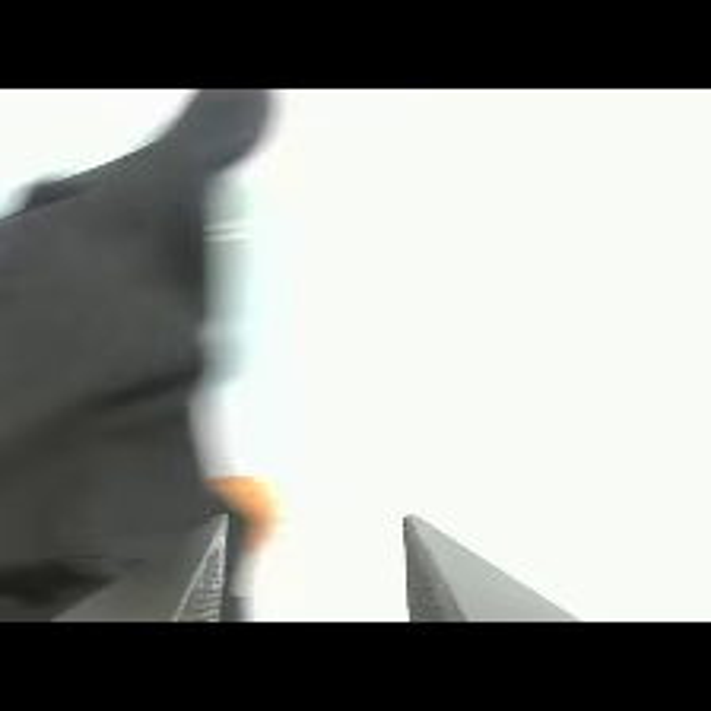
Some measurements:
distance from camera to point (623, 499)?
0.290 meters
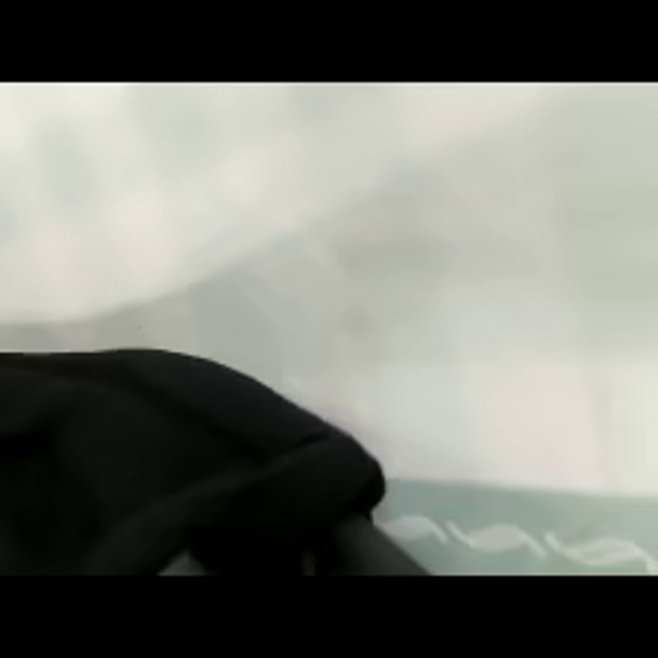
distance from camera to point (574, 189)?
0.179 meters
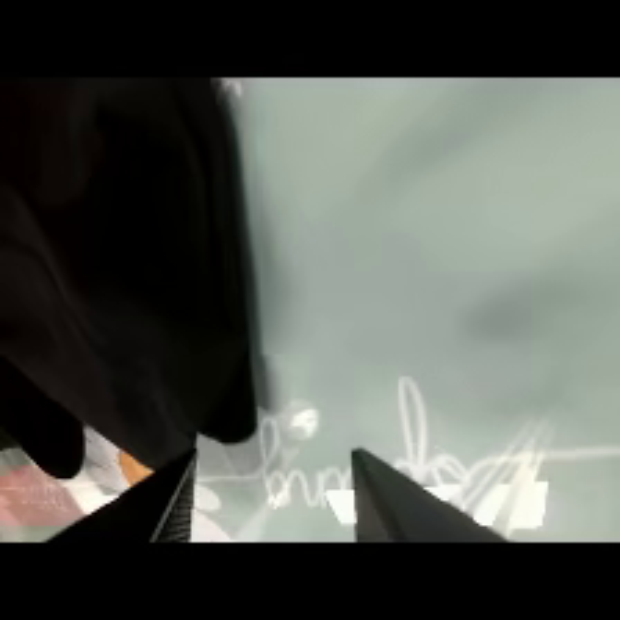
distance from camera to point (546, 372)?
0.159 meters
